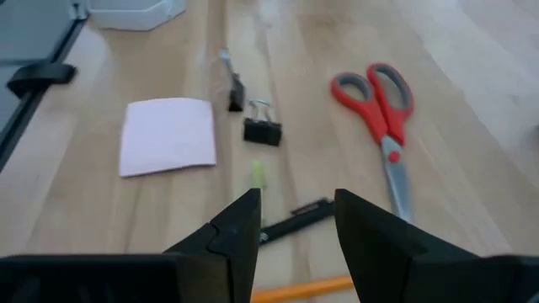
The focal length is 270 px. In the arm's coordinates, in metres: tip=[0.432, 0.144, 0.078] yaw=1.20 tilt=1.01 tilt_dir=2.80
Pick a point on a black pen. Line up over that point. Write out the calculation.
Black pen: at (294, 216)
Where the gripper would land: (291, 260)
Error right in the image ≈ 0.003 m
Error up in the image ≈ 0.028 m
Image right, in the arm's axes = (cos(yaw), sin(yaw)) = (cos(1.20), sin(1.20)) = (0.362, 0.932)
Image up, in the arm's axes = (-sin(yaw), cos(yaw)) = (-0.932, 0.362)
Move = error right * image right + error up * image up = 0.003 * (0.362, 0.932) + 0.028 * (-0.932, 0.362) = (-0.025, 0.013) m
New position = tip + move = (0.432, 0.144) + (-0.025, 0.013) = (0.407, 0.157) m
Length of the move = sqrt((-0.025)^2 + 0.013^2) = 0.028 m
Lined up to begin with (within 0.02 m)? 0.028 >= 0.02, so no
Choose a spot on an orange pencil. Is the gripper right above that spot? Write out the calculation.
Orange pencil: at (305, 289)
Where the gripper would land: (291, 260)
Error right in the image ≈ 0.007 m
Error up in the image ≈ -0.019 m
Image right, in the arm's axes = (cos(yaw), sin(yaw)) = (cos(1.20), sin(1.20)) = (0.362, 0.932)
Image up, in the arm's axes = (-sin(yaw), cos(yaw)) = (-0.932, 0.362)
Move = error right * image right + error up * image up = 0.007 * (0.362, 0.932) + (-0.019) * (-0.932, 0.362) = (0.020, 0.000) m
New position = tip + move = (0.432, 0.144) + (0.020, 0.000) = (0.452, 0.144) m
Length of the move = sqrt(0.020^2 + 0.000^2) = 0.02000 m
Lined up (within 0.02 m)? 0.02000 >= 0.02, so no
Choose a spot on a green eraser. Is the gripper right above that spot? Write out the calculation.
Green eraser: at (256, 175)
Where the gripper would land: (291, 260)
Error right in the image ≈ -0.025 m
Error up in the image ≈ 0.061 m
Image right, in the arm's axes = (cos(yaw), sin(yaw)) = (cos(1.20), sin(1.20)) = (0.362, 0.932)
Image up, in the arm's axes = (-sin(yaw), cos(yaw)) = (-0.932, 0.362)
Move = error right * image right + error up * image up = -0.025 * (0.362, 0.932) + 0.061 * (-0.932, 0.362) = (-0.066, -0.001) m
New position = tip + move = (0.432, 0.144) + (-0.066, -0.001) = (0.366, 0.143) m
Length of the move = sqrt((-0.066)^2 + (-0.001)^2) = 0.066 m
Lined up (within 0.02 m)? 0.066 >= 0.02, so no
